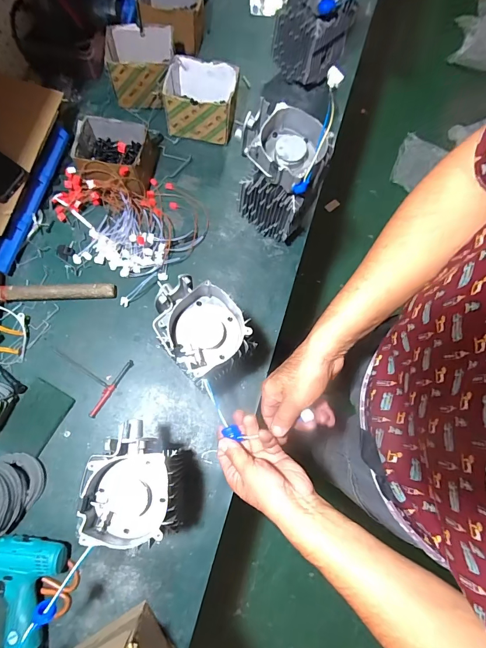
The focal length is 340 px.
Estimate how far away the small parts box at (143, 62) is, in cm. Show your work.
Endpoints: (135, 24), (135, 109)
Real size ≈ 18.9 cm
Size in pixels = 109 - 24 = 85 px
Depth = focal length * real size / size in pixels = 340 * 18.9 / 85 = 75.6 cm
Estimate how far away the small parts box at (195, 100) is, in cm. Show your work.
Endpoints: (205, 61), (192, 140)
Real size ≈ 17.4 cm
Size in pixels = sqrt((205 - 192)^2 + (140 - 61)^2) = 80 px
Depth = focal length * real size / size in pixels = 340 * 17.4 / 80 = 73.9 cm
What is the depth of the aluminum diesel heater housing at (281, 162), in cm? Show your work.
Endpoints: (284, 102), (278, 242)
Real size ≈ 26.5 cm
Size in pixels = sqrt((284 - 278)^2 + (242 - 102)^2) = 140 px
Depth = focal length * real size / size in pixels = 340 * 26.5 / 140 = 64.4 cm
